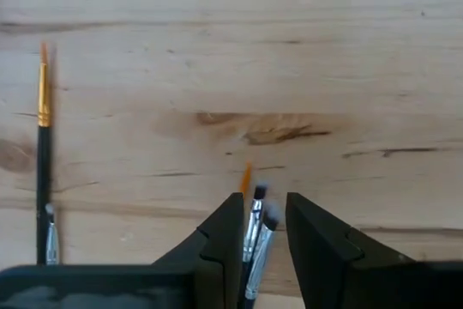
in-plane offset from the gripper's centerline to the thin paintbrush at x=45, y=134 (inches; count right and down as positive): [-4, -1]
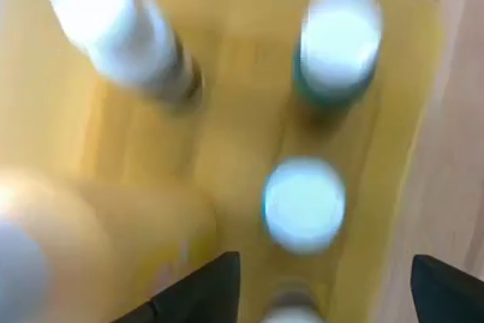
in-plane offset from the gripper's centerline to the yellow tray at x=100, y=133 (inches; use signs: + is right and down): [-5, -1]
